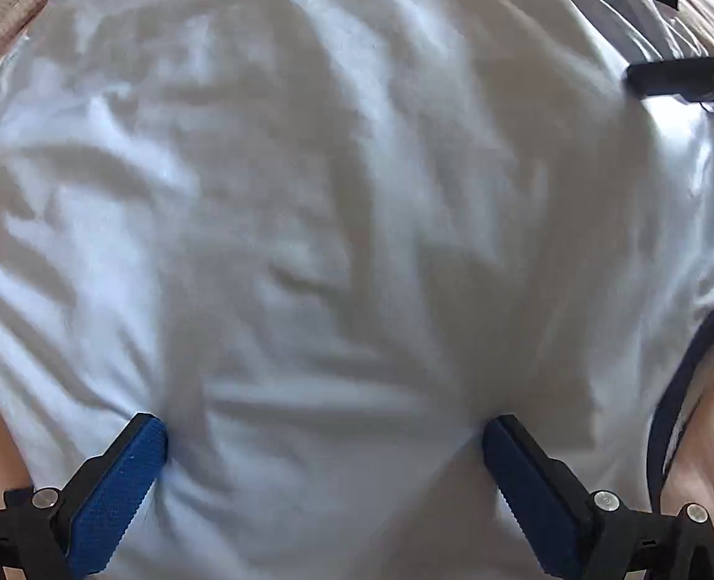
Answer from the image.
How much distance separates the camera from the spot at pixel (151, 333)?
Approximately 104 mm.
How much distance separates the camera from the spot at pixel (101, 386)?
Approximately 100 mm.
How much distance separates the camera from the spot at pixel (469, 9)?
Approximately 127 mm.
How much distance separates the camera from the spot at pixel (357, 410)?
Approximately 100 mm.
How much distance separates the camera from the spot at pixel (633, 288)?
Approximately 106 mm.
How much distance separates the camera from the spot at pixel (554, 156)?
Approximately 114 mm.
